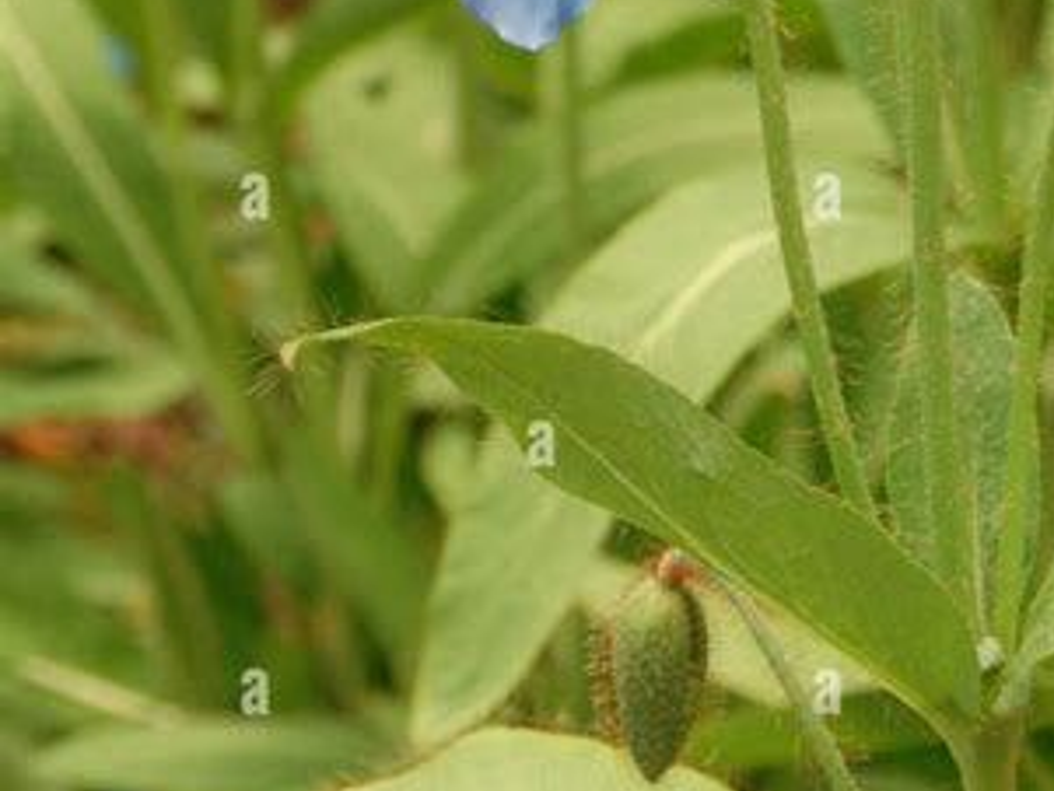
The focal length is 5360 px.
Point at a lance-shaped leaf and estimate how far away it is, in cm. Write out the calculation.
Position in the image: (705, 498)
Opposite edges: (397, 316), (978, 680)
Size in the image = √((978 - 397)² + (680 - 316)²) = 686 px
Physical size ≈ 7.8 cm
Distance from the camera = focal length × physical size / size in the image = 5360 × 7.8 / 686 = 60.9 cm
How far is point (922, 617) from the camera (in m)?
0.61
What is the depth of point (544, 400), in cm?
60.8
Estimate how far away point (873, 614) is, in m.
0.61
